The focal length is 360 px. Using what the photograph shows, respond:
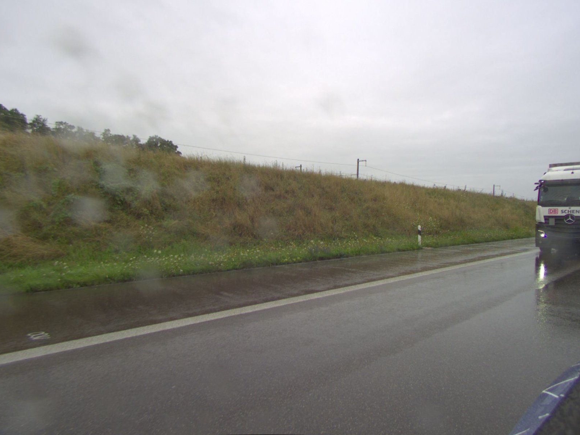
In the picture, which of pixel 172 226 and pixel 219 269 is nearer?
pixel 219 269

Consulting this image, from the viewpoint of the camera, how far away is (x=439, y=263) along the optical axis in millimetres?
11536

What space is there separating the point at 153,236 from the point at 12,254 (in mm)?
3947

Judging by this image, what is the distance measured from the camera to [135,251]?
1107 centimetres

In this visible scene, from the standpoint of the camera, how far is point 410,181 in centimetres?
3502

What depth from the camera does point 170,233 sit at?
498 inches

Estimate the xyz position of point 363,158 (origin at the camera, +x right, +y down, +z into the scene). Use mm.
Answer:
(11239, -8658, 56059)

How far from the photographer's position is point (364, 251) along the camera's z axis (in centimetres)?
1457

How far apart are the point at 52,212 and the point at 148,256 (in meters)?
3.28

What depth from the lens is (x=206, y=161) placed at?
18.9 m

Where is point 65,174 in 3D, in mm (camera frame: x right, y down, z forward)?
(-8219, -1523, 12624)

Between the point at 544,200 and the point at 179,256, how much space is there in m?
15.6

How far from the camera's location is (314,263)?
41.5ft

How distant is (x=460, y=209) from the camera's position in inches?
1314

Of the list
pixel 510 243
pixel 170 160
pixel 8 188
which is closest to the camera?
pixel 8 188

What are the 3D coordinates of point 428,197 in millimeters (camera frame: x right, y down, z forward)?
(12005, -1683, 32219)

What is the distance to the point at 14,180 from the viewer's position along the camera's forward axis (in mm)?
11201

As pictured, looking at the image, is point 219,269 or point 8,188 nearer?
point 219,269

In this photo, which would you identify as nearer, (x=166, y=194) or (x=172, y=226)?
(x=172, y=226)

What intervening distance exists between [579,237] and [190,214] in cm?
1578

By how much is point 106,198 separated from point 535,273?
1305 centimetres

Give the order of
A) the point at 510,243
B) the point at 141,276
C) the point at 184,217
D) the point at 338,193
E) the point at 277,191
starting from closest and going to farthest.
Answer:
the point at 141,276, the point at 184,217, the point at 277,191, the point at 338,193, the point at 510,243

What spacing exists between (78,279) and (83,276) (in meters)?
0.13
